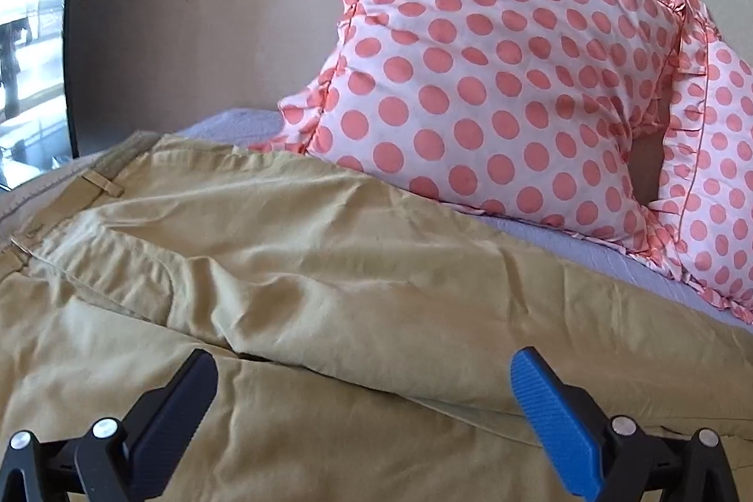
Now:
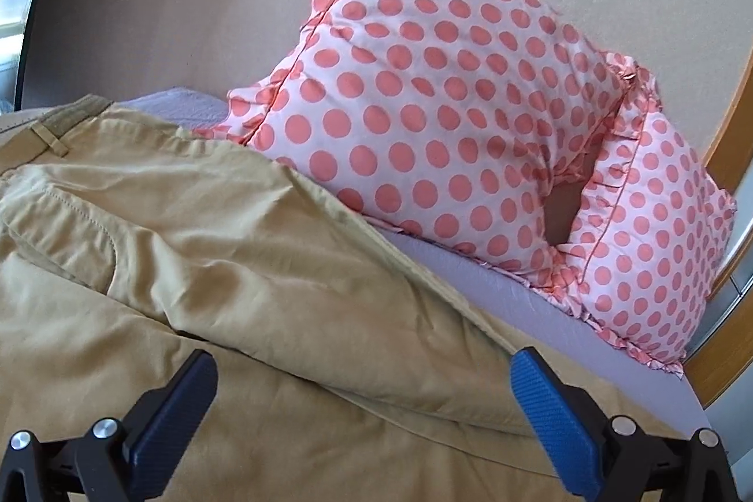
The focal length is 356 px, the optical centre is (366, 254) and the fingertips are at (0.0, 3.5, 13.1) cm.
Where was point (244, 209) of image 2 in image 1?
[309, 217]
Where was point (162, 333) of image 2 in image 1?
[222, 357]
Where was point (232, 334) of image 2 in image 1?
[295, 350]
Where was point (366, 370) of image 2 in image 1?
[446, 373]
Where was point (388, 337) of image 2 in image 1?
[472, 331]
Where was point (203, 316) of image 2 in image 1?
[265, 335]
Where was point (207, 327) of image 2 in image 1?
[269, 346]
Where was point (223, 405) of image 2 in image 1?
[291, 426]
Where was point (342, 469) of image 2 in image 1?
[426, 486]
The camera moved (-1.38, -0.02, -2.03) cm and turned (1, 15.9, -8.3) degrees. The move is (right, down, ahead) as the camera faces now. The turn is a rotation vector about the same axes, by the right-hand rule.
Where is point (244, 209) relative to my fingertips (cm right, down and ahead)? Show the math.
Same point in image 1: (309, 217)
Lens distortion: too large to triangulate
Depth by eye ≈ 25.8 cm
Right of the camera ≈ -9.3 cm
Down from the camera ≈ -3.4 cm
From the fingertips = (right, down, depth) − fingertips = (-9.3, -3.4, 25.8) − (0.0, 3.5, 13.1) = (-9.3, -6.9, 12.7) cm
Between the fingers? no
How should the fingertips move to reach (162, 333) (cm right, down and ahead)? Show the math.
Same point in image 1: (222, 357)
Lens distortion: too large to triangulate
Depth by eye ≈ 13.9 cm
Right of the camera ≈ -9.3 cm
Down from the camera ≈ 3.6 cm
From the fingertips = (right, down, depth) − fingertips = (-9.3, 3.6, 13.9) − (0.0, 3.5, 13.1) = (-9.3, 0.1, 0.8) cm
Between the fingers? no
